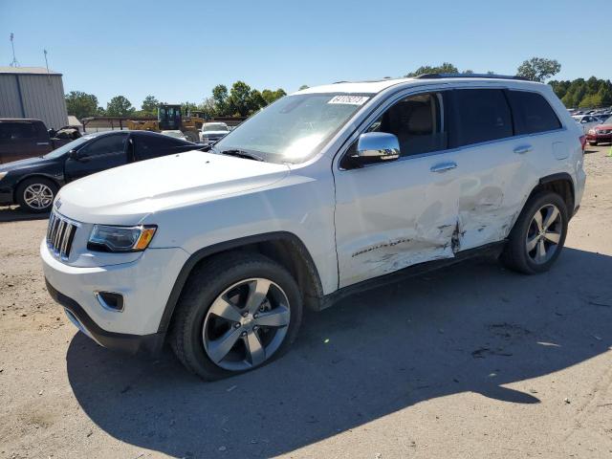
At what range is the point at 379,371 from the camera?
3.15 metres

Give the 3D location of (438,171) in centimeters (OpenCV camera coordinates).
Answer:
(105, -46, 371)

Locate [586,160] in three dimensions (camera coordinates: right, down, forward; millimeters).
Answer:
(9378, -2317, 15625)

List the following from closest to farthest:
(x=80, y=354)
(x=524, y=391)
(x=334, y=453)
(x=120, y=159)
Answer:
(x=334, y=453), (x=524, y=391), (x=80, y=354), (x=120, y=159)

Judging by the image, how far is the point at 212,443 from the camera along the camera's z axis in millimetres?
2492

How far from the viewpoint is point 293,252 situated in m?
3.18

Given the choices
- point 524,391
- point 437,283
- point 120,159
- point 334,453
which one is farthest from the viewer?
point 120,159

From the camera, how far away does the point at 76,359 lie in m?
3.37

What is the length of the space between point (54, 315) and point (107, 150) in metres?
5.72

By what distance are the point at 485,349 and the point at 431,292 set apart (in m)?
1.09

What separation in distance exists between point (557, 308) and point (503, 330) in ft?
2.46

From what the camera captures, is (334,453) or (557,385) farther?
(557,385)

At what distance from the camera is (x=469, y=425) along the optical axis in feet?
8.57

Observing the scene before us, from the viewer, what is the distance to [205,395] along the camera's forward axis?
2900mm

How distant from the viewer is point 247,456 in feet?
7.86

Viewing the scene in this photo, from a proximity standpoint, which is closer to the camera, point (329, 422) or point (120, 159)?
point (329, 422)

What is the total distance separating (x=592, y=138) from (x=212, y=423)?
23563mm

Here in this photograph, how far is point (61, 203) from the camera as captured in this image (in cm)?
313

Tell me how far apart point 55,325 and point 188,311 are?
1.79 metres

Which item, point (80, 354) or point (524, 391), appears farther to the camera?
point (80, 354)

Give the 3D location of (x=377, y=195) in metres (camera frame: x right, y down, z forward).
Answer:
(0.51, -0.24, 3.36)

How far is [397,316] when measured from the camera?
3.99 m

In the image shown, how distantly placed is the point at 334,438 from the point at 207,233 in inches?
52.4
